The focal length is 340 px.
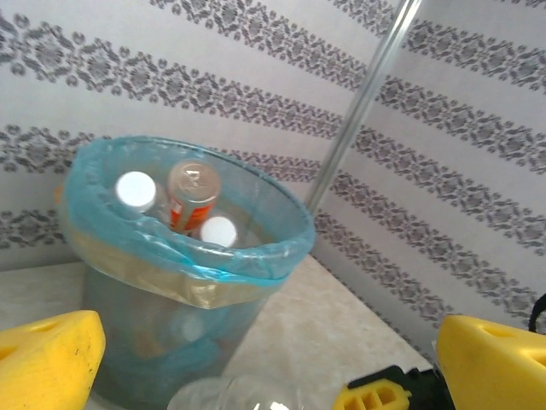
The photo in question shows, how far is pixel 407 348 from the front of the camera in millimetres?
745

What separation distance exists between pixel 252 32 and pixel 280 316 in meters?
0.537

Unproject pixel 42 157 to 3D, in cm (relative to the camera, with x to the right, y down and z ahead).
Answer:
(-32.3, -7.2, 47.6)

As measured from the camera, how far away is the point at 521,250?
0.669 metres

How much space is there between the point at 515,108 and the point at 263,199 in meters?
0.574

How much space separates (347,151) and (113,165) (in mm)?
682

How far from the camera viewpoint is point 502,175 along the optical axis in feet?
2.251

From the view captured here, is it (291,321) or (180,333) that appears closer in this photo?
(180,333)

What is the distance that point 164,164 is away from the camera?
45.7 cm

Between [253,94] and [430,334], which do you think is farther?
[430,334]

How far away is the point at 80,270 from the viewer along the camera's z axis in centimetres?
57.9

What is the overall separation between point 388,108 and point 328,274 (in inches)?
17.91

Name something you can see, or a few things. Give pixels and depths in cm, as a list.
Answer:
- grey-blue bin (184,256): 27.7 cm

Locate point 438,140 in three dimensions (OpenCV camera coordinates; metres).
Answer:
(0.393, -0.155, 0.767)

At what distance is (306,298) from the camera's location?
2.505 feet

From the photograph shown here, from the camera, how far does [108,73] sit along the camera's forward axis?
0.473m

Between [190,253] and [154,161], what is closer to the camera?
[190,253]

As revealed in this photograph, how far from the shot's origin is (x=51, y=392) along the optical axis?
7.4 centimetres
